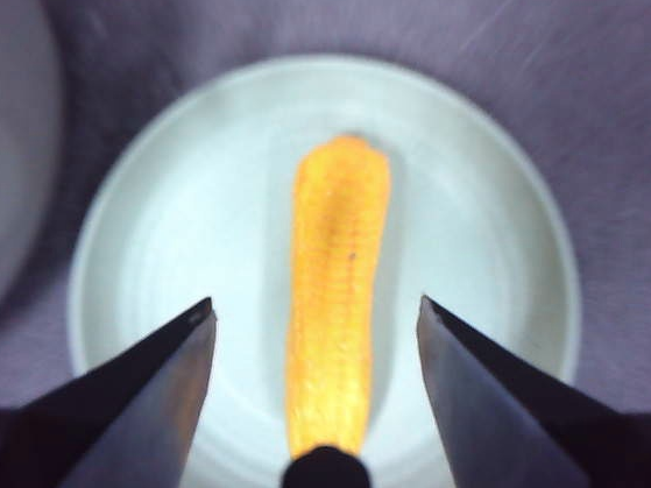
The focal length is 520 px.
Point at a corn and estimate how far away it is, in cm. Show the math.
Pixel: (340, 196)
Opposite edges: (293, 295), (372, 299)
Size in the image = √((372 - 293)² + (299 - 295)²) = 79 px
Real size ≈ 3.0 cm
Depth = focal length · real size / size in the image = 520 · 3.0 / 79 = 19.7 cm
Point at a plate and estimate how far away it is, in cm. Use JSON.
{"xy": [188, 223], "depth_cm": 23.4}
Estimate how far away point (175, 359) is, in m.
0.10
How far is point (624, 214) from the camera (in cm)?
23.4
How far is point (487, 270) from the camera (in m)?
0.23
